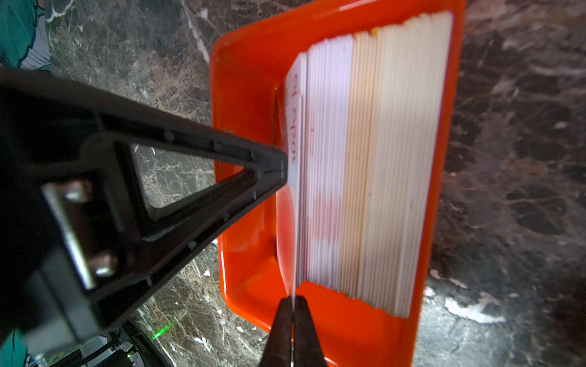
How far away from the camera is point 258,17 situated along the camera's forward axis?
12.6cm

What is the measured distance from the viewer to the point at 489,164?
84mm

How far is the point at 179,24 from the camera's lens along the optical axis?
0.162 meters

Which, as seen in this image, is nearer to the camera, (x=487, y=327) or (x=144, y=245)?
(x=144, y=245)

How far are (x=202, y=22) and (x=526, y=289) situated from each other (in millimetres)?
232

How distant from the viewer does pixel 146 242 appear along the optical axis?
0.073 m

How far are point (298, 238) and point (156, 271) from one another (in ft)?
0.167

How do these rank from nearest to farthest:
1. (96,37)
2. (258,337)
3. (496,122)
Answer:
(496,122) → (258,337) → (96,37)

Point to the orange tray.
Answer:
[247,79]

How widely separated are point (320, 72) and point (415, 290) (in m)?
0.075

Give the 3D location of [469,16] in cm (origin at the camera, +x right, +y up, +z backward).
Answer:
(7.0, 6.4, -8.1)

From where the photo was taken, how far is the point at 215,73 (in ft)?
0.318

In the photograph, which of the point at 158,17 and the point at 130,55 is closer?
the point at 158,17

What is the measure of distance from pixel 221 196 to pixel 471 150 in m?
0.107

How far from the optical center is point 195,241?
0.077 meters

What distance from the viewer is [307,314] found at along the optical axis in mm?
79

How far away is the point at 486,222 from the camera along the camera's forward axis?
0.287 ft

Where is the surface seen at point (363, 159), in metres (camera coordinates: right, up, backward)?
(0.024, 0.010, -0.069)
